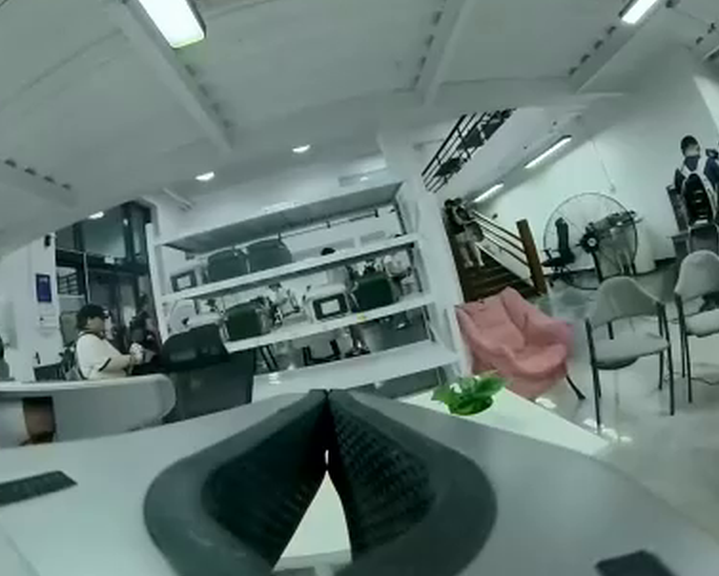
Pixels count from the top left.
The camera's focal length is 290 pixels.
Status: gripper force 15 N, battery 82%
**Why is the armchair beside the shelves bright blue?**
The armchair beside the shelves is actually pink, not blue.

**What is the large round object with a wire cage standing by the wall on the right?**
A large fan

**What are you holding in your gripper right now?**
Nothing

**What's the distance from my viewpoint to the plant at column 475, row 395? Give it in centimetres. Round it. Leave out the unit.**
68

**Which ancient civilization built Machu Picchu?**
The Inca

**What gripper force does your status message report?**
The reported gripper force is 15 N.

